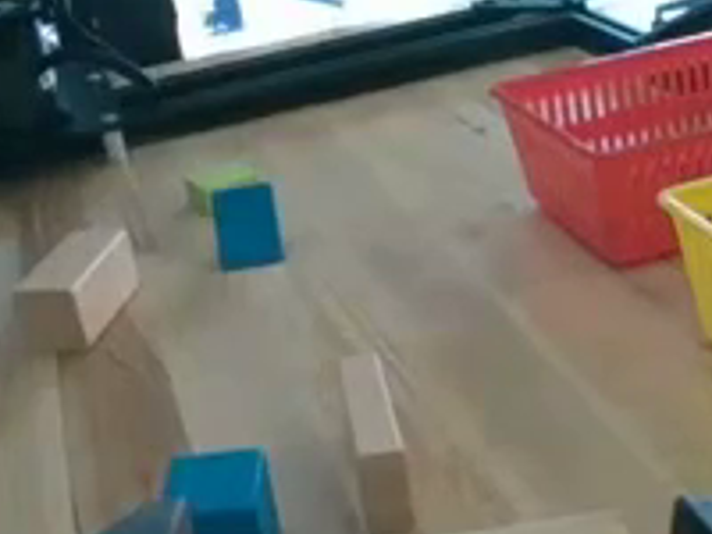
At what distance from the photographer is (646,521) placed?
340mm

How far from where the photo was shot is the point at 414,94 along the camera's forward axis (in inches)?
29.43

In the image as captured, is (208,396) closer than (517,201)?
Yes

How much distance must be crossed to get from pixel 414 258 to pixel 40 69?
313 millimetres

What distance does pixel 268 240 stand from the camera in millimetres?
547

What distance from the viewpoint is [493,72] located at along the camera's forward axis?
0.765 meters

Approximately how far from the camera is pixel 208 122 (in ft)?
2.460

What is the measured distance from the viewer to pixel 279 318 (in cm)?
49.0

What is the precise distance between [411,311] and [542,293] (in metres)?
0.055

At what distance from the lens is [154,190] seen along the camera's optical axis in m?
0.657

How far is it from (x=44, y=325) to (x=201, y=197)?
0.451 ft

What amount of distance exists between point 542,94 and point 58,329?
24.6cm

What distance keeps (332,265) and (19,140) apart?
0.887ft

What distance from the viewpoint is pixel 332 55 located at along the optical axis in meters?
0.805

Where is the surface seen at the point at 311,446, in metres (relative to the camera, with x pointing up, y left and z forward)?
(-0.063, 0.016, 0.400)

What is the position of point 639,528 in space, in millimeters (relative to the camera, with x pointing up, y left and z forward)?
(-77, -83, 337)

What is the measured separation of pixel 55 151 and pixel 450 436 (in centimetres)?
40.8

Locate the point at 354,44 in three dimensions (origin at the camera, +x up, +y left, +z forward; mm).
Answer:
(152, 2, 810)

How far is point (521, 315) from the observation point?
1.522 ft
